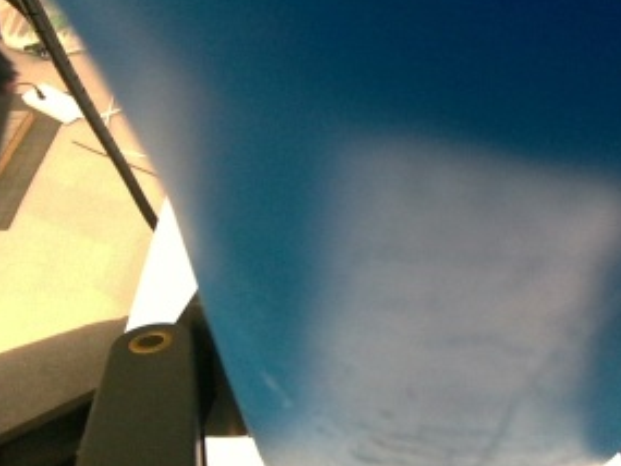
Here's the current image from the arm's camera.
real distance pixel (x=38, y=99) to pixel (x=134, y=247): 0.8 meters
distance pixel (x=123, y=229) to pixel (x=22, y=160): 0.5 meters
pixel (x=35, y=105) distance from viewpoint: 1.7 meters
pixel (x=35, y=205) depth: 1.4 meters
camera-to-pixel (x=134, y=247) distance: 1.3 meters
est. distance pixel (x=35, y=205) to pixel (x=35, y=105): 0.5 meters
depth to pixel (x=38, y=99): 1.7 meters
